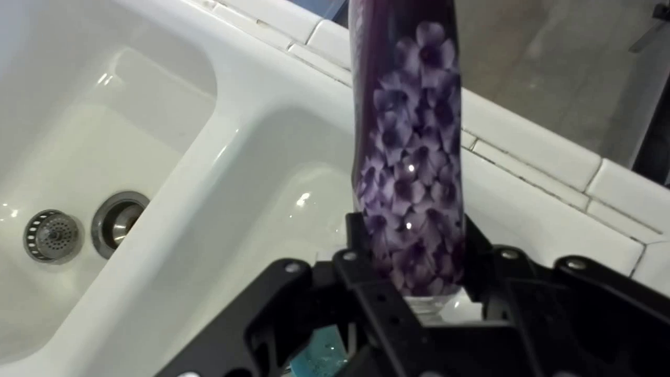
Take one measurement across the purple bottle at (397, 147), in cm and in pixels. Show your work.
Actual span ≈ 4.0 cm
Opposite edges: (356, 149), (460, 146)
Span in the image = sqrt((460 - 356)^2 + (149 - 146)^2) = 104 px
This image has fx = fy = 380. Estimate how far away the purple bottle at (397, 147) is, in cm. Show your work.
Depth = focal length * actual span / span in the image = 380 * 4.0 / 104 = 14.6 cm
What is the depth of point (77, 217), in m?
0.63
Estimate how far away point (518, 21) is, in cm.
153.6
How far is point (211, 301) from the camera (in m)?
0.56
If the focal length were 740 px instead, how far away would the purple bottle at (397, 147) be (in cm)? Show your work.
Depth = focal length * actual span / span in the image = 740 * 4.0 / 104 = 28.5 cm
